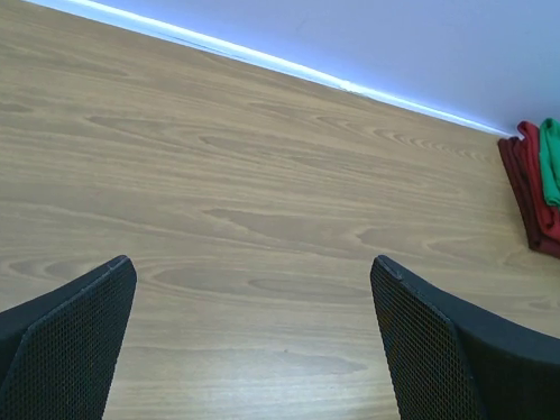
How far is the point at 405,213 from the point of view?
1.915 ft

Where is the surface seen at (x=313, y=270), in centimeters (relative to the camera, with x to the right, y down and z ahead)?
(3.7, 6.6, 48.5)

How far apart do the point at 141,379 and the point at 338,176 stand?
1.088 feet

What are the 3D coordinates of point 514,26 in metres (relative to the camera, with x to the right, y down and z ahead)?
(0.314, -0.246, 0.592)

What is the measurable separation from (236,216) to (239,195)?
0.026 meters

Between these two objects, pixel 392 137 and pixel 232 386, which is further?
pixel 392 137

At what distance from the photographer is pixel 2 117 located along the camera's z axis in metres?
0.418

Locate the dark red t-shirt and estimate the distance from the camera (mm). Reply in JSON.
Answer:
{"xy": [524, 190], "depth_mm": 687}

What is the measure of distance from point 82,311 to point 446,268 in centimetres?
53.4

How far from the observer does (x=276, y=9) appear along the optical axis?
0.554 meters

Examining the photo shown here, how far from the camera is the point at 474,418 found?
0.254 feet

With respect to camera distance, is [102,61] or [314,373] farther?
[102,61]

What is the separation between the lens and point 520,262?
0.636 metres

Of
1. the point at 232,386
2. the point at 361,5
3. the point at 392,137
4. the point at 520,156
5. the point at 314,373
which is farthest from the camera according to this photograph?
the point at 520,156

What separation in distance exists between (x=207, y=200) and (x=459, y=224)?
1.190ft

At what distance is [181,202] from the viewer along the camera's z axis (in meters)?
0.456

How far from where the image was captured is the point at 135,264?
0.406m

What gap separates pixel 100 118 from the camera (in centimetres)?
46.1
